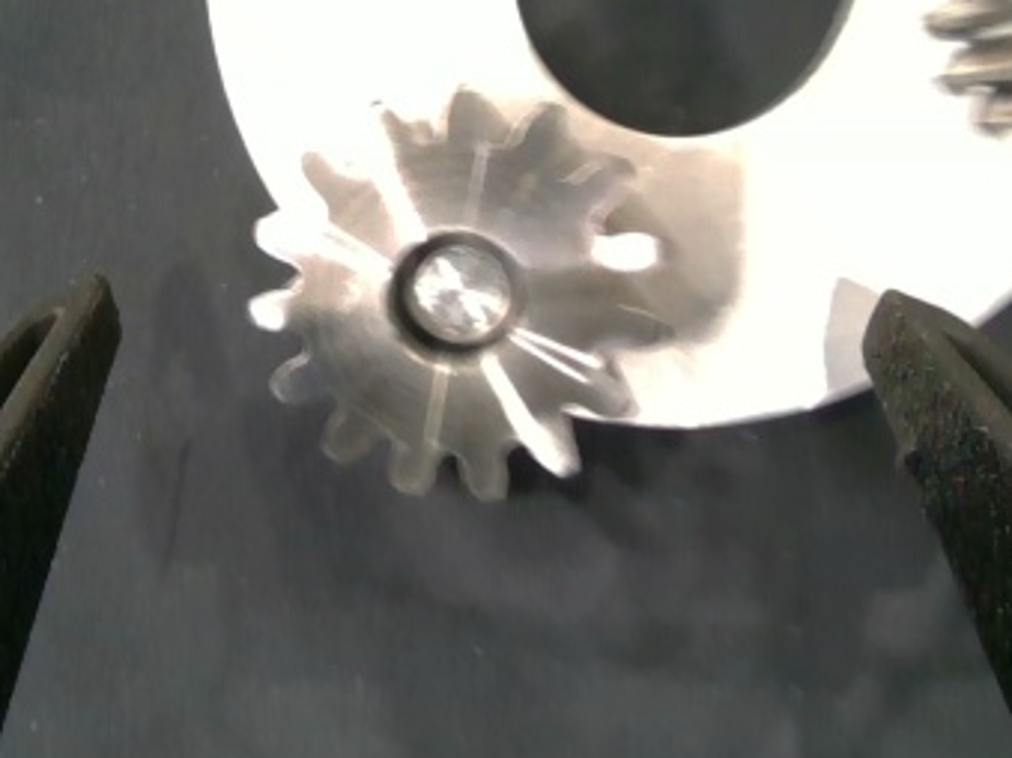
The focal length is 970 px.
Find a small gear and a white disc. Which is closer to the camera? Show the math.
Small gear: pixel (461, 311), depth ≈ 10.9 cm
White disc: pixel (852, 198), depth ≈ 14.4 cm
Depths: 10.9 < 14.4
Answer: small gear
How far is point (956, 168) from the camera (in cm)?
14.3
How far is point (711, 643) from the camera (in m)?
0.163
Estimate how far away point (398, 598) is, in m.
0.164
